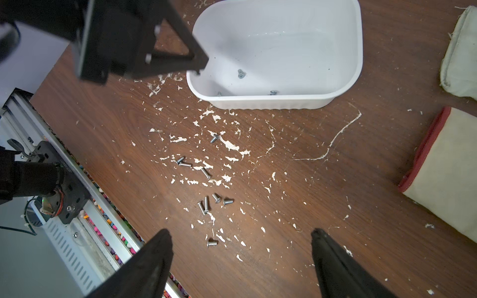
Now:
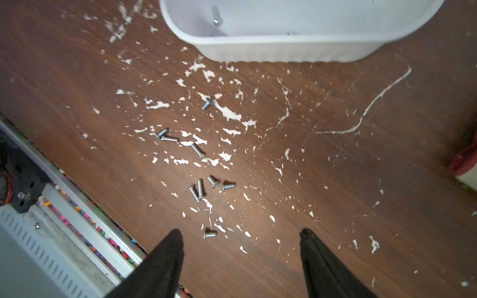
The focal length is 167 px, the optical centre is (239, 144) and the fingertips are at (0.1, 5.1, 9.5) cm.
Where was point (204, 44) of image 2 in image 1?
[213, 100]
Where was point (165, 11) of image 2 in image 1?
[188, 79]
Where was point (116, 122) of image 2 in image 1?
[147, 152]
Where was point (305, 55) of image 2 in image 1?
[281, 105]
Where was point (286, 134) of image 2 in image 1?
[272, 161]
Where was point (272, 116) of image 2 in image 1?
[261, 147]
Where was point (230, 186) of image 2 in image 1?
[229, 202]
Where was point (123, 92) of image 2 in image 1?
[154, 130]
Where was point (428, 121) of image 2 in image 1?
[379, 150]
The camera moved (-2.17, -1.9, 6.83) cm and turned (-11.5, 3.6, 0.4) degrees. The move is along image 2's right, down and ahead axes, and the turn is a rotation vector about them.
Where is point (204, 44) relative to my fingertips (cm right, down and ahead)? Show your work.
Match in image 1: (213, 100)
Lens distortion: small, but non-square pixels can throw off triangulation
Depth ≈ 16.0 cm
Right of the camera ≈ -3.4 cm
Down from the camera ≈ -9.0 cm
From the fingertips = (right, down, depth) - fingertips = (-3.4, -9.0, 16.0) - (0.1, 5.1, 9.5) = (-3.5, -14.1, 6.5) cm
Between the fingers? no
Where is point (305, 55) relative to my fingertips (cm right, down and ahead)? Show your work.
Match in image 1: (281, 105)
Lens distortion: small
Corrected for the turn = (281, 105) rotated by (11.5, -3.6, -0.4) degrees = (272, 68)
Disparity in x = 272 - 305 = -33 px
Pixels from centre = 272 - 239 = 33 px
Depth = (focal length · move right - pixels from centre · move ahead) / disparity = (167 · (-2.17) - 33 · 6.83) / (-33) = (-362.39 - 225.39) / (-33) = -587.78 / (-33) = 17.8 cm
Right of the camera ≈ 7.0 cm
Down from the camera ≈ -8.9 cm
From the fingertips = (right, down, depth) - fingertips = (7.0, -8.9, 17.8) - (0.1, 5.1, 9.5) = (6.9, -14.0, 8.3) cm
Between the fingers? no
